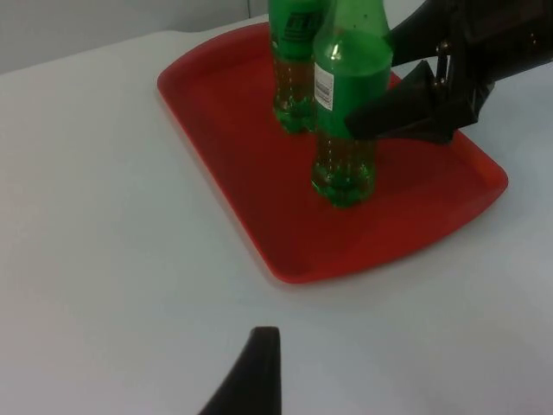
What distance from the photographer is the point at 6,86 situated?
65.7 centimetres

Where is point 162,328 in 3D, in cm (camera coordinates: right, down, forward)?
(-9.7, 9.2, 43.6)

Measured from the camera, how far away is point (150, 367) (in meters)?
0.41

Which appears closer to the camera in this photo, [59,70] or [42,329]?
[42,329]

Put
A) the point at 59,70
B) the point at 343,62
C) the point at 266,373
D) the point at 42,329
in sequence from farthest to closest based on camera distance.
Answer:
the point at 59,70, the point at 42,329, the point at 343,62, the point at 266,373

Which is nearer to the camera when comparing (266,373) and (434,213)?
(266,373)

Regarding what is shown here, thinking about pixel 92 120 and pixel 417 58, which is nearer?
pixel 417 58

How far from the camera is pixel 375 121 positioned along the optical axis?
378mm

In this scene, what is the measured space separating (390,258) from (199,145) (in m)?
0.24

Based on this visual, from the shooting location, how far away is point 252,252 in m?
0.48

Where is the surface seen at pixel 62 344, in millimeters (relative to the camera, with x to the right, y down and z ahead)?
(-174, 103, 430)

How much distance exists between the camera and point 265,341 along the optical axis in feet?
0.34

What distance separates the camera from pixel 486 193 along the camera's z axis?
51.5cm

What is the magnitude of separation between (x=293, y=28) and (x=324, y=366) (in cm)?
29.5

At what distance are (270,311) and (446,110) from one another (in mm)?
213

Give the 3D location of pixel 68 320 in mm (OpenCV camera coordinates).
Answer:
(-175, 86, 444)

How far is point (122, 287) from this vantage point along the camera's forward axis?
46.3 centimetres

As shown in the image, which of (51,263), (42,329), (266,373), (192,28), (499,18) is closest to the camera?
(266,373)

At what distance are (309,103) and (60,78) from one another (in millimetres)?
327

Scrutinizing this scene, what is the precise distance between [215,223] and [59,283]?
147mm

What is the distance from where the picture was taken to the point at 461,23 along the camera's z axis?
35.1 cm

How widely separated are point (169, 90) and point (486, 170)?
363mm

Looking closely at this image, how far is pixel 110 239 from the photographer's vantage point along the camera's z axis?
0.50m
